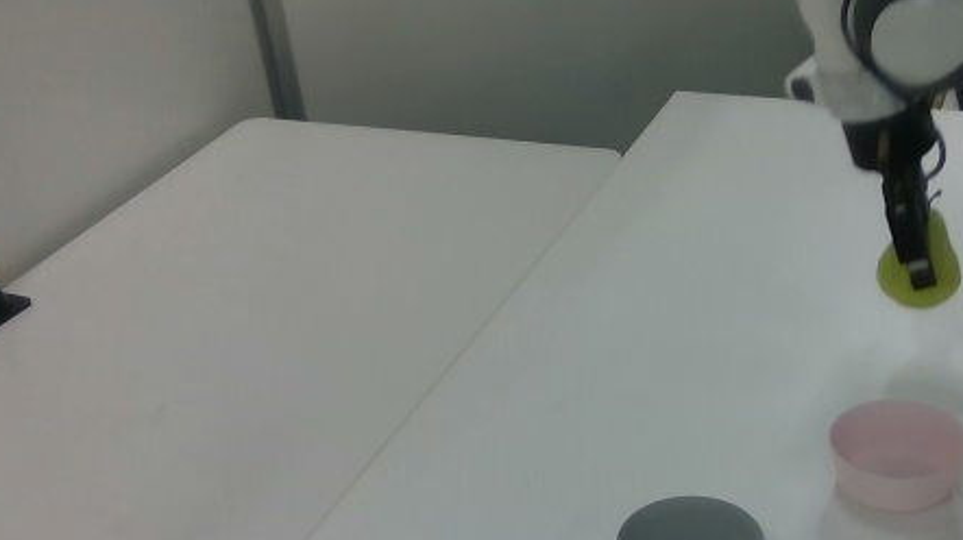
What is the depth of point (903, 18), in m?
0.94
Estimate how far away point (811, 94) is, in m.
1.15
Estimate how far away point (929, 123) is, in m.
1.12
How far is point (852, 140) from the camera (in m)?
1.14
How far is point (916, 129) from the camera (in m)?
1.12
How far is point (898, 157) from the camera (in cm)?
112.6
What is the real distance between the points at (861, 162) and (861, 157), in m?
0.005
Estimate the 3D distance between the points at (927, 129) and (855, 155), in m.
0.06
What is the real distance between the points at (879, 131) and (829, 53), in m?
0.08
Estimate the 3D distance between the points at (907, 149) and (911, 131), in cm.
1.5
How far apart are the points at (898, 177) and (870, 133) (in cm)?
4.8
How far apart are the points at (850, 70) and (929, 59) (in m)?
0.14
